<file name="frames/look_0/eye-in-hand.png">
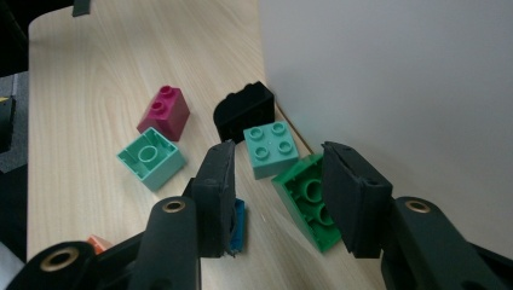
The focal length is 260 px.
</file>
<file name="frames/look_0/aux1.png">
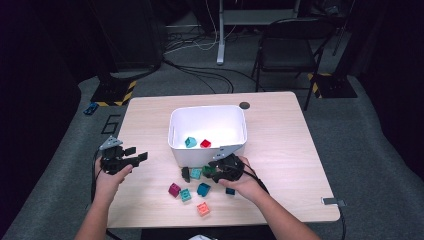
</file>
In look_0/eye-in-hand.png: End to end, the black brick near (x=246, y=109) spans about 4.6 cm.
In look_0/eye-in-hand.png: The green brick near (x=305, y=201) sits 15.3 cm from the camera.
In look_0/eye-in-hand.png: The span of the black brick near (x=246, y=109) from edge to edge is 2.8 cm.
